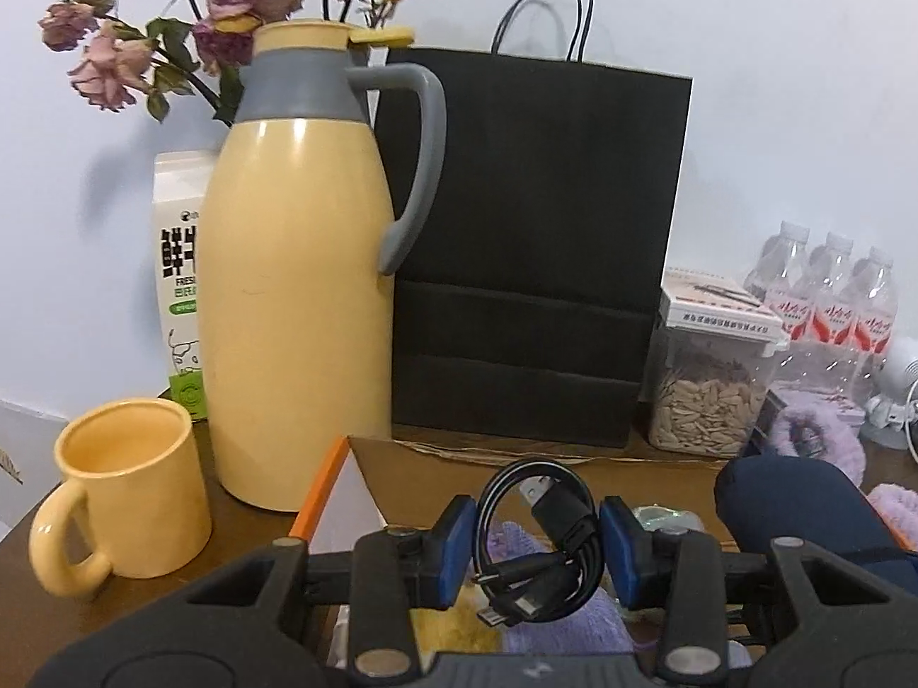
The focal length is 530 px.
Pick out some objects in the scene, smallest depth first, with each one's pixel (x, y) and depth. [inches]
1. yellow mug: [133, 486]; 8.5 in
2. yellow thermos jug: [300, 249]; 10.5 in
3. dried pink flower: [216, 49]; 10.5 in
4. cardboard box: [362, 486]; 11.7 in
5. milk carton: [181, 179]; 13.2 in
6. clear plastic food container: [716, 346]; 16.7 in
7. black paper bag: [527, 295]; 17.1 in
8. plastic water bottle: [773, 280]; 20.2 in
9. plastic water bottle: [872, 291]; 20.2 in
10. plastic water bottle: [817, 359]; 20.7 in

